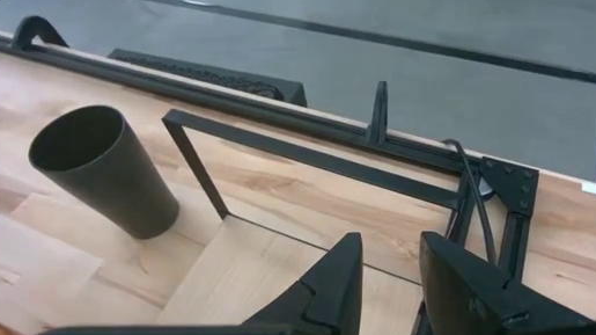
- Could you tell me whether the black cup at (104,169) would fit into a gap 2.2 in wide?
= No
